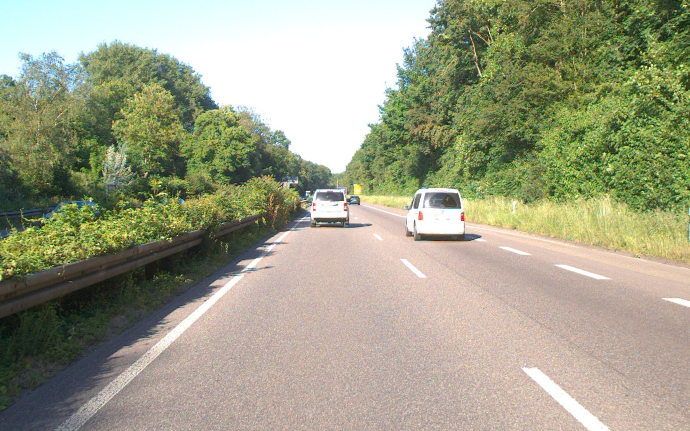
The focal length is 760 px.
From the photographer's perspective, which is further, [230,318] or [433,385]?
[230,318]

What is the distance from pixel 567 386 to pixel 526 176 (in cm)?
3773

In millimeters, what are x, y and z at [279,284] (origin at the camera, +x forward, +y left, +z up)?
(12991, 1112, -1123)

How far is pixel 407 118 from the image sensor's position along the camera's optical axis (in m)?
79.1

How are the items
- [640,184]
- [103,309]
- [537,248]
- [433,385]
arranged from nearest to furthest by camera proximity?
[433,385] → [103,309] → [537,248] → [640,184]

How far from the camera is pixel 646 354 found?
7.55m

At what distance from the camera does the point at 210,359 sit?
7.06m

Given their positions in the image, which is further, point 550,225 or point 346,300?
point 550,225

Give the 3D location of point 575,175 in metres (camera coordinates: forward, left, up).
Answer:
(33.36, -10.18, 1.67)

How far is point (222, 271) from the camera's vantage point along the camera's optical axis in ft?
49.2

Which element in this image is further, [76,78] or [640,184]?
[76,78]

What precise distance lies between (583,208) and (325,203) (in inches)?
457

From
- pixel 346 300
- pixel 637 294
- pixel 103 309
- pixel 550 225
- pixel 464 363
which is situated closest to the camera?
pixel 464 363

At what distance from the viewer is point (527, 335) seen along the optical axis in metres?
8.47

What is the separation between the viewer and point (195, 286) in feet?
41.8

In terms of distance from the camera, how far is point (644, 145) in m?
27.0

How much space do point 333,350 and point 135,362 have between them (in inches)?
74.2

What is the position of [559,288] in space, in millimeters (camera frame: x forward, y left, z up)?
(12899, -3636, -1186)

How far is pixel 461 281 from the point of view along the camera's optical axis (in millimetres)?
13718

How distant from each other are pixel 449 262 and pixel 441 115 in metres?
62.1

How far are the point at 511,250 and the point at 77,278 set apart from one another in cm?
1527

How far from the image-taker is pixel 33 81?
59.7 metres

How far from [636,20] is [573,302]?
26767 millimetres
